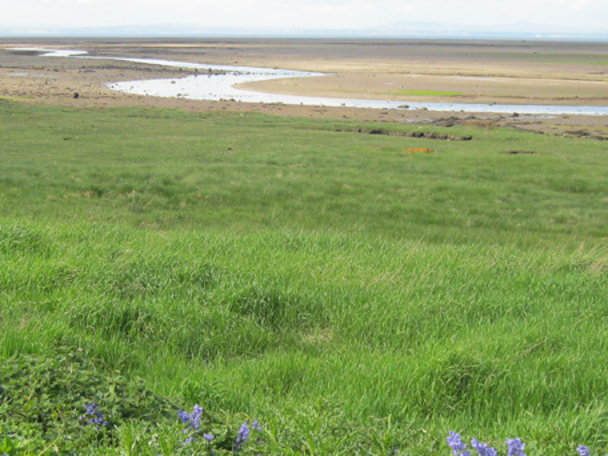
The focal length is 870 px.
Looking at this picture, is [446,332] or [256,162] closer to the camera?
[446,332]

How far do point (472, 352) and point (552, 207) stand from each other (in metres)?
12.9

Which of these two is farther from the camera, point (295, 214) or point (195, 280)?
point (295, 214)

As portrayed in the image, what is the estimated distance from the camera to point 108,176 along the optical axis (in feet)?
66.3

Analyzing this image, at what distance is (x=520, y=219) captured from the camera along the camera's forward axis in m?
17.6

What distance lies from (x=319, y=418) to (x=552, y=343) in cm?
322

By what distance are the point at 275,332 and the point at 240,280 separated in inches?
48.8

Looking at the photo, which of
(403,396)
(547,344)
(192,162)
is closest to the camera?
(403,396)

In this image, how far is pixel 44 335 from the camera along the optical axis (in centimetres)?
694

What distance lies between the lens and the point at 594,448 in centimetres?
493

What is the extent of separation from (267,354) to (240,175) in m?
14.0

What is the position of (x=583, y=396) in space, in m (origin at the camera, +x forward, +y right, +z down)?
(6.49, 2.08, 1.26)

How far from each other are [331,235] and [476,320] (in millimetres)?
4834

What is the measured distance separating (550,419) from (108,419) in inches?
111

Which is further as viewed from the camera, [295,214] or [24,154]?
[24,154]

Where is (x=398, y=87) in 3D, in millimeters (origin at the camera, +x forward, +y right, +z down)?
(64819, 6944, -10366)

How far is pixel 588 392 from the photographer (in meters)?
6.52

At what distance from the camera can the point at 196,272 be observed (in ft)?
30.3

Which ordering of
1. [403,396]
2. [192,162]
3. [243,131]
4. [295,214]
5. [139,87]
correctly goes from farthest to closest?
[139,87] > [243,131] > [192,162] > [295,214] > [403,396]

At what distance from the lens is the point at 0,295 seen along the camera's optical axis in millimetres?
8243

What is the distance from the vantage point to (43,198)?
58.0ft

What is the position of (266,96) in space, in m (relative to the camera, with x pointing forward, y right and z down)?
(56.09, -2.43, -8.38)

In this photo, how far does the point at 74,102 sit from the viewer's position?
45259 millimetres
